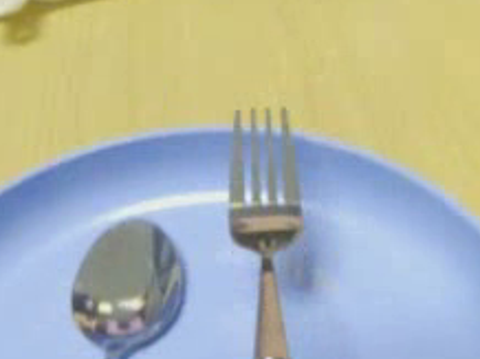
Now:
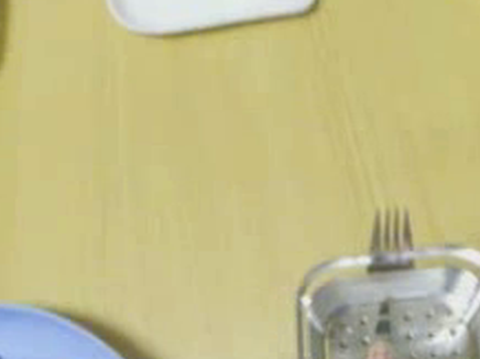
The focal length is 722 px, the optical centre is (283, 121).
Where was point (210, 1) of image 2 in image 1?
out of view
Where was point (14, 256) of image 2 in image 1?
[174, 122]
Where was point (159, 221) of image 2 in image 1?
[378, 81]
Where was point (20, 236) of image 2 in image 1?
[183, 104]
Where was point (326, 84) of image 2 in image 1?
out of view
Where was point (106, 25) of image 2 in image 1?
out of view
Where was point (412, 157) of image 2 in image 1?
out of view
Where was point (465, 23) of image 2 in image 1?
out of view
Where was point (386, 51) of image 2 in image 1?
out of view
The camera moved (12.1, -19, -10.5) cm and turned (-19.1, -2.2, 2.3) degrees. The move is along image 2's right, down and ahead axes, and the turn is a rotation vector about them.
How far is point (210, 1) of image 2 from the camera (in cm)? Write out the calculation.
Same point in image 1: out of view, so can't triangulate
Depth ~ 47.5 cm
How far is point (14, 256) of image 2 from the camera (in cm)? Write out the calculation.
Same point in image 1: (174, 122)
Lens distortion: too large to triangulate
Depth ~ 39.9 cm
